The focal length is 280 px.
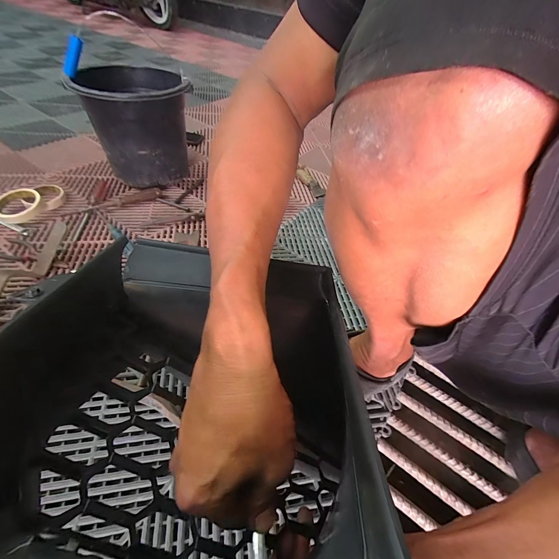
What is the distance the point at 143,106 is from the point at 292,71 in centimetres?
57.7

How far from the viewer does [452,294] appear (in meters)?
0.17

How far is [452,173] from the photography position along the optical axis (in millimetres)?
106

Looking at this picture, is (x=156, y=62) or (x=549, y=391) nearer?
(x=549, y=391)

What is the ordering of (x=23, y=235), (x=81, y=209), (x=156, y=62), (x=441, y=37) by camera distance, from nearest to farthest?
(x=441, y=37)
(x=23, y=235)
(x=81, y=209)
(x=156, y=62)

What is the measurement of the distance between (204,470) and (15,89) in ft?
6.37

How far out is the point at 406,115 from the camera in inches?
4.12

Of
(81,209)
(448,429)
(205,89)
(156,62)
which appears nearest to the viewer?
(448,429)

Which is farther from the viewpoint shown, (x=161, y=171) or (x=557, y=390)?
(x=161, y=171)

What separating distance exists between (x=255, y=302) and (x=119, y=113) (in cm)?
69.3

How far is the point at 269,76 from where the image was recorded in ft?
0.73

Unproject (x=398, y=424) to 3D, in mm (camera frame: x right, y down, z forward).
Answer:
(190, 231, 442)

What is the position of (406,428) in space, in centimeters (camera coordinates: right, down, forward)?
(20.2, 23.6, 44.0)

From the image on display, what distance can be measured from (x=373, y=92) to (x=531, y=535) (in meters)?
0.30

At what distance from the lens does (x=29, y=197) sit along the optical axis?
2.240 feet

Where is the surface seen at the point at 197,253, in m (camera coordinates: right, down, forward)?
(-0.085, -0.027, 0.287)

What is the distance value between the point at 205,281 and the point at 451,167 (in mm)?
219

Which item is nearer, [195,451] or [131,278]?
[195,451]

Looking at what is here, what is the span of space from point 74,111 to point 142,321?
140.3 cm

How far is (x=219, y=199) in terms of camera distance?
204 mm

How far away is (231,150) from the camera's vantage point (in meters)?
0.21

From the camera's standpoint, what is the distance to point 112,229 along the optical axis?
634 millimetres

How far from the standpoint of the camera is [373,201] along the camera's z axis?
0.13 metres
